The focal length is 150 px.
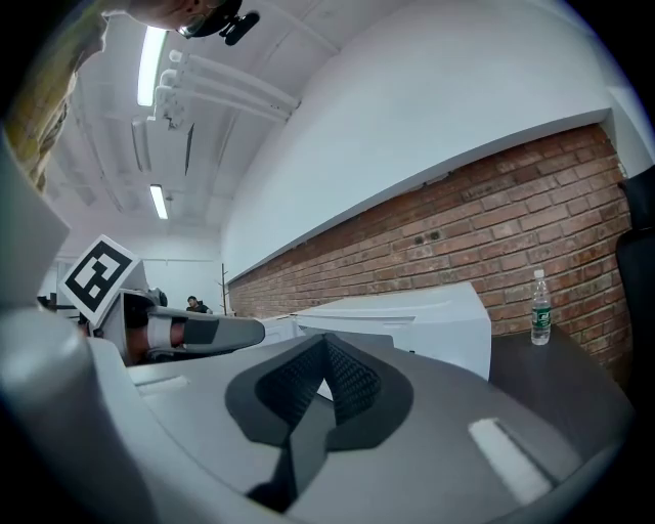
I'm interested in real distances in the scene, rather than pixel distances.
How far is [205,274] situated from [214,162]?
2.68 m

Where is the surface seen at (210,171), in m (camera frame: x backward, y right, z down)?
(-2.065, -2.012, -1.507)

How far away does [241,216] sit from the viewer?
217.7 cm

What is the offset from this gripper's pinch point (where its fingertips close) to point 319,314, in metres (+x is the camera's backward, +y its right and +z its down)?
(-0.256, -0.013, 0.081)

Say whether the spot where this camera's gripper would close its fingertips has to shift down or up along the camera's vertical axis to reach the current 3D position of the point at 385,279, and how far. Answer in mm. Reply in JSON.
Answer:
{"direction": "down", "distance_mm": 47}

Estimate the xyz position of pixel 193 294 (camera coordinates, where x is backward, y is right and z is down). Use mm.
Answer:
(-3001, -3222, 837)

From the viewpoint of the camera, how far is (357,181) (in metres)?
0.68

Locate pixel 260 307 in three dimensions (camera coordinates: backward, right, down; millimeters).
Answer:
(-1896, -887, 633)

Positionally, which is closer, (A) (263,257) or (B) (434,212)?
(B) (434,212)

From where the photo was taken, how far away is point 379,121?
1.886ft

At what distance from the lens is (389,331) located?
23.0 cm

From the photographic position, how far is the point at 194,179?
83.23 inches

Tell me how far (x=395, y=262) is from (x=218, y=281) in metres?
4.17

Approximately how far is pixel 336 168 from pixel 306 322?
0.78 metres

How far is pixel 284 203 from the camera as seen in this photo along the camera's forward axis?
3.875ft

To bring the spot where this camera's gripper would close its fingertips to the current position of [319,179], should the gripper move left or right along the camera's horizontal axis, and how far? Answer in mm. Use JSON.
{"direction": "left", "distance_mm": 43}

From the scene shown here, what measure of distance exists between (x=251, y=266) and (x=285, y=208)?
963mm

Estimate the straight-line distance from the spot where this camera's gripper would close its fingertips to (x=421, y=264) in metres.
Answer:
0.65

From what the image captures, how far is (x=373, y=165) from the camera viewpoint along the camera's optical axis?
617 millimetres

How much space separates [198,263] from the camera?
3.21 metres

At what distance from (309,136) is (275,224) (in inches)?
29.51

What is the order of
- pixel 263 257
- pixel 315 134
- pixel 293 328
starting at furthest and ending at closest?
pixel 263 257
pixel 315 134
pixel 293 328

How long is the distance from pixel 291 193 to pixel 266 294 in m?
1.20

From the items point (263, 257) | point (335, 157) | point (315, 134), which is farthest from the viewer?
point (263, 257)

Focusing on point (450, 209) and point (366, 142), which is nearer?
point (450, 209)

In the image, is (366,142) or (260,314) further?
(260,314)

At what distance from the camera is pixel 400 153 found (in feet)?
1.72
